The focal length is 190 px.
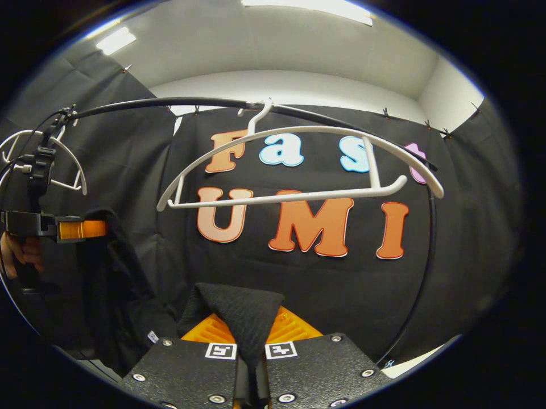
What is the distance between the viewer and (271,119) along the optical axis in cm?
108.8

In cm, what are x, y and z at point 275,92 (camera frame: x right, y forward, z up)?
(7.7, 155.7, 131.5)

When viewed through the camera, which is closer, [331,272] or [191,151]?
[331,272]

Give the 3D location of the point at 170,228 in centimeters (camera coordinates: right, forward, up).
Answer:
(-63.9, 100.8, -16.9)

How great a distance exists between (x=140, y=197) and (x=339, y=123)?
1100mm

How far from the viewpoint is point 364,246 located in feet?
2.533

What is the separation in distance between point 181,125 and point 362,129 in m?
1.372

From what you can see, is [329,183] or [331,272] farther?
[329,183]

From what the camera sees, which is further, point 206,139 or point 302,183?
point 206,139

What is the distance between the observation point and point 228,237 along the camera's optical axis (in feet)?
3.095

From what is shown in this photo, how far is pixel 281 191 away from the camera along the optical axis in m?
0.956

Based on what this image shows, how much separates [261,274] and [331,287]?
347mm

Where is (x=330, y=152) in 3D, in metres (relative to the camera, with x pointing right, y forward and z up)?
(0.331, 0.962, 0.331)

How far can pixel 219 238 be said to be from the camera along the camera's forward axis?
951 mm

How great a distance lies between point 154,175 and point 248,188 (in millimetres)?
632

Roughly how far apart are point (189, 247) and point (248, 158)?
712mm

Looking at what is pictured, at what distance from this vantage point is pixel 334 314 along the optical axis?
26.94 inches

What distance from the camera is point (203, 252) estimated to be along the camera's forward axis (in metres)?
0.949

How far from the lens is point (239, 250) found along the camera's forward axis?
0.904 m

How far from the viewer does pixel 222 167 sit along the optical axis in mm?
1055

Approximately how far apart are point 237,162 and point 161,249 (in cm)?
79.0
